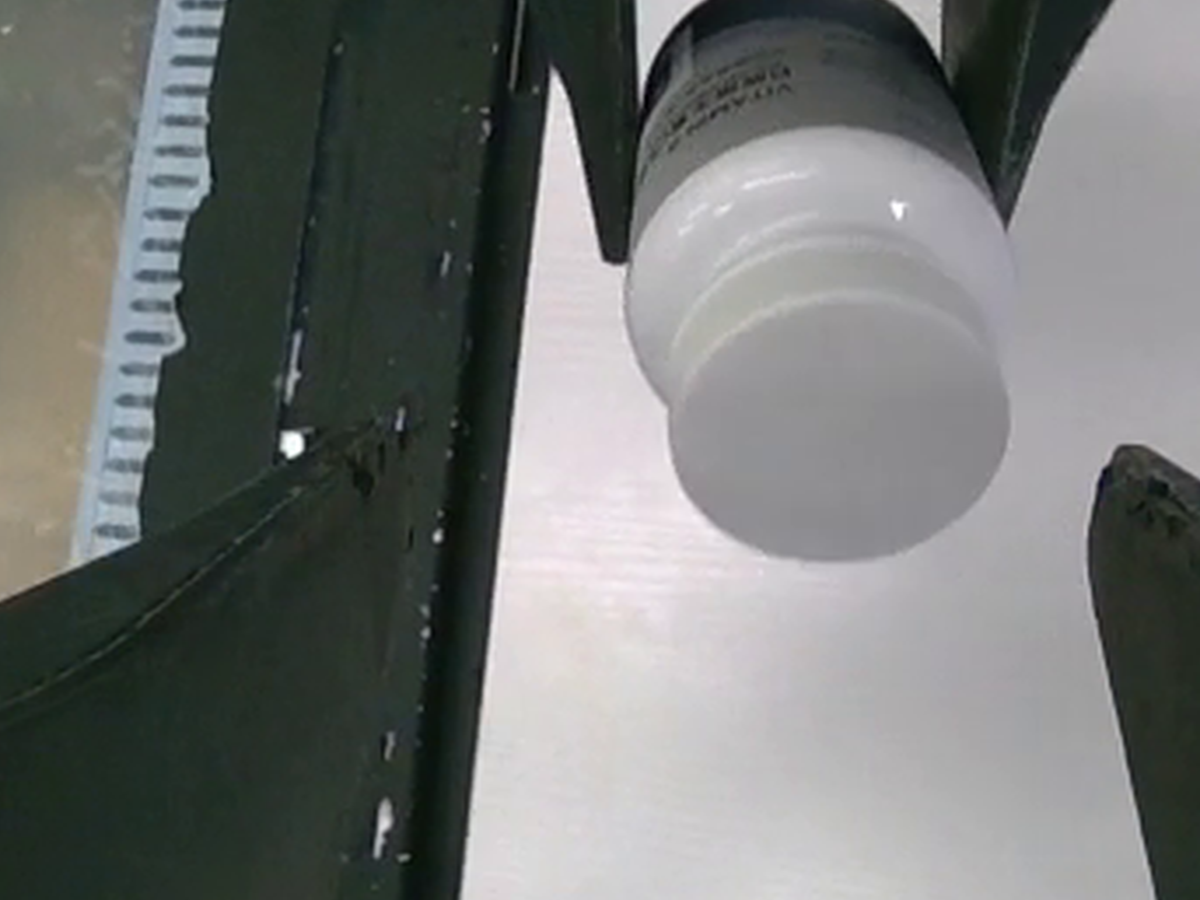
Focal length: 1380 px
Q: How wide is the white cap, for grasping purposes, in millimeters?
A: I'd put it at 37 mm.
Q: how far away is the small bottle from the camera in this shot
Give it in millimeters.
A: The camera is 146 mm from the small bottle.
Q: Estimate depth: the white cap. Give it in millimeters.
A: It's roughly 151 mm from the lens.
